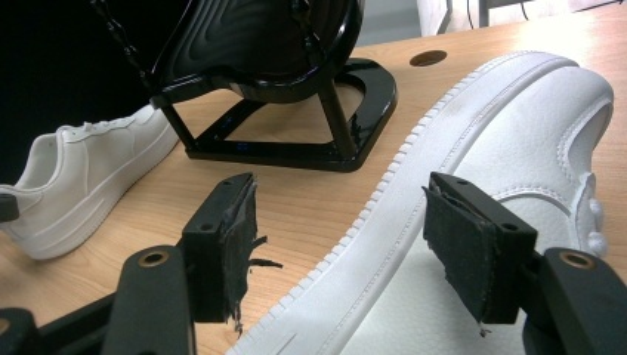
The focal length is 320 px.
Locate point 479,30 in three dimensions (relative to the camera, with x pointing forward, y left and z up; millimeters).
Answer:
(453, -237, 208)

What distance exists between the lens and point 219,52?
1.127 feet

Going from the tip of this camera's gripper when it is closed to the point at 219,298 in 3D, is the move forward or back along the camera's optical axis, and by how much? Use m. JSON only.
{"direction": "back", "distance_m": 0.039}

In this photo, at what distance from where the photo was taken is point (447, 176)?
9.4 centimetres

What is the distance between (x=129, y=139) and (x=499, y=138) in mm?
445

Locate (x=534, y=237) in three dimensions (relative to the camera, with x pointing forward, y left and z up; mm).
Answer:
(67, -46, -13)

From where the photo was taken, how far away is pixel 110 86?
790 millimetres

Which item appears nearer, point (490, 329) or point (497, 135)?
point (490, 329)

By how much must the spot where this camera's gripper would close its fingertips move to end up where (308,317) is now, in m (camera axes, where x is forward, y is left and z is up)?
(0.005, 0.011, -0.045)

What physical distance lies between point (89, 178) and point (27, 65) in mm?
496

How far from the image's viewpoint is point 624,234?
18.4 cm

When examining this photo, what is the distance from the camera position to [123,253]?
33.2 centimetres

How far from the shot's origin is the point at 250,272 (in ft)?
0.840

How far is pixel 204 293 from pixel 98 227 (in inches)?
15.67

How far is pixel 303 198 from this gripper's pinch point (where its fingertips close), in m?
0.192

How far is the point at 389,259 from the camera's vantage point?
12.0 cm

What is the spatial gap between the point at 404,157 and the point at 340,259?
0.178 ft

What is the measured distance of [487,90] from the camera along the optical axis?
14.8cm

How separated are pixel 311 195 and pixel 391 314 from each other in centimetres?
19.9

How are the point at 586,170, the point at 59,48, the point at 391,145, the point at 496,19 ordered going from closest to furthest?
the point at 586,170 → the point at 391,145 → the point at 59,48 → the point at 496,19

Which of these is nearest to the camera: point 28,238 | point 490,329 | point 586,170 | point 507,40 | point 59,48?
point 490,329

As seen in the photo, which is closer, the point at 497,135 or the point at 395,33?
the point at 497,135

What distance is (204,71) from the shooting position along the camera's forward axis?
13.01 inches

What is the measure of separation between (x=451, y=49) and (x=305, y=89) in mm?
283

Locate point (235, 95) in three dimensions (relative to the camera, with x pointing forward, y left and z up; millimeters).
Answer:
(581, 139, 148)

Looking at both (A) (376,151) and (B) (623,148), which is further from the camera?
(A) (376,151)

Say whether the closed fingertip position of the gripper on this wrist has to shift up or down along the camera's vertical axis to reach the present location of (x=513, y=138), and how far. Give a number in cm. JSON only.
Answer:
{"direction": "up", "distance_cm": 2.2}
